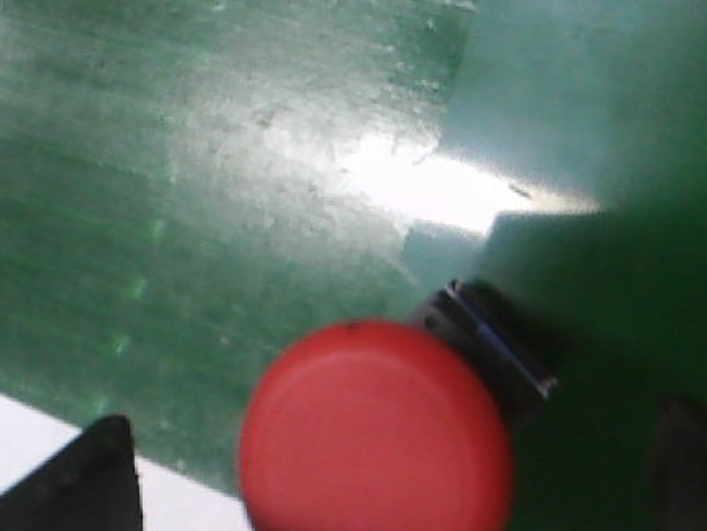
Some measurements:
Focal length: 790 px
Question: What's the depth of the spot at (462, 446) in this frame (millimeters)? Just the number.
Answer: 100

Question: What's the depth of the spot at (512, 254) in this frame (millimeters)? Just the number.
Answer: 173

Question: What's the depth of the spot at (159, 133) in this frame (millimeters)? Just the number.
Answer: 196

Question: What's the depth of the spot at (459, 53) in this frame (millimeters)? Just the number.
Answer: 175

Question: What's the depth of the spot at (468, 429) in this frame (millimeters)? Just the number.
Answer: 101

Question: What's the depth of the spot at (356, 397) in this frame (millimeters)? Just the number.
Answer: 104

